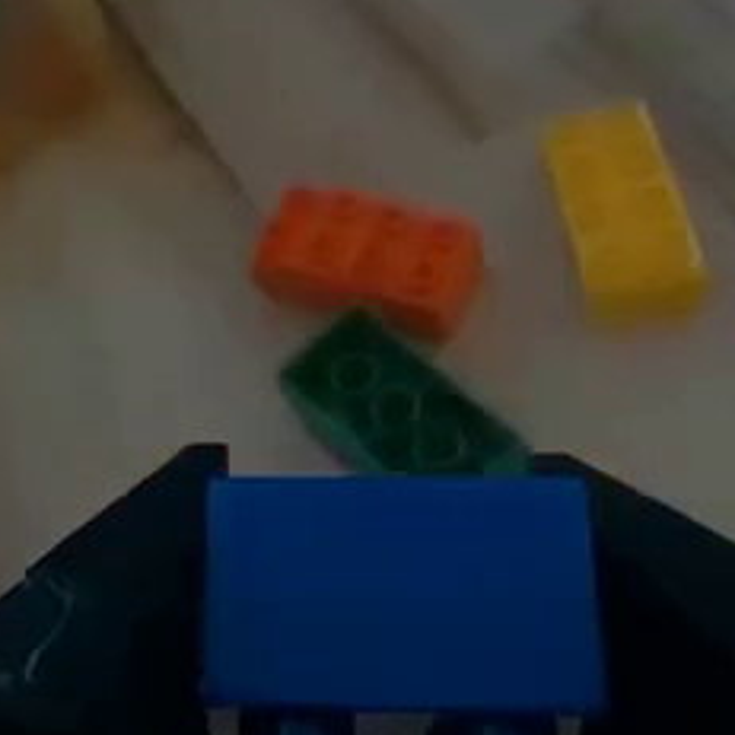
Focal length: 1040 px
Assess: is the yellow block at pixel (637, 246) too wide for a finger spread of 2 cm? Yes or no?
yes

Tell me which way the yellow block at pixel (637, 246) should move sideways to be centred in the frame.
left

